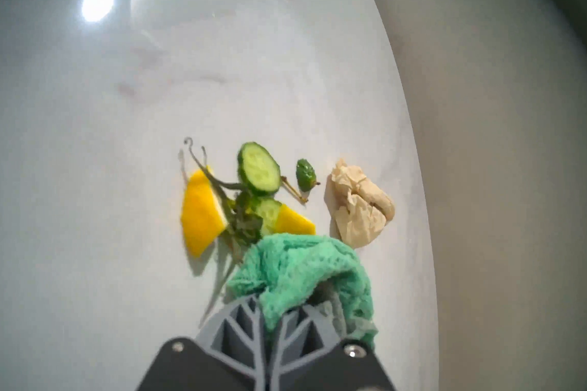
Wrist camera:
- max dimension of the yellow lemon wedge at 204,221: 3 cm
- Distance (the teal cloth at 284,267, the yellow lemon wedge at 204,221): 4 cm
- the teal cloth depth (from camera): 11 cm
